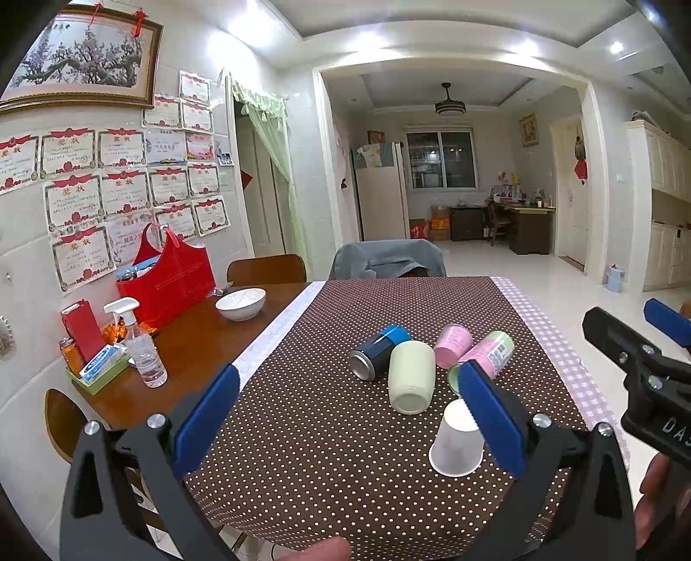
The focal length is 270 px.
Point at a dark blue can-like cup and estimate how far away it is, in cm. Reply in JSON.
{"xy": [368, 361], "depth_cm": 42.8}
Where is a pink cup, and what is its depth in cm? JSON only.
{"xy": [454, 341], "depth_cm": 44.0}
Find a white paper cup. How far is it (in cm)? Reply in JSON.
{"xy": [457, 449], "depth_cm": 23.7}
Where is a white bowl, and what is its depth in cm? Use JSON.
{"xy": [241, 308], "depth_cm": 73.0}
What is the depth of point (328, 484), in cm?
26.4
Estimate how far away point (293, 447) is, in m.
0.327
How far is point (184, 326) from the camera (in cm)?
77.4
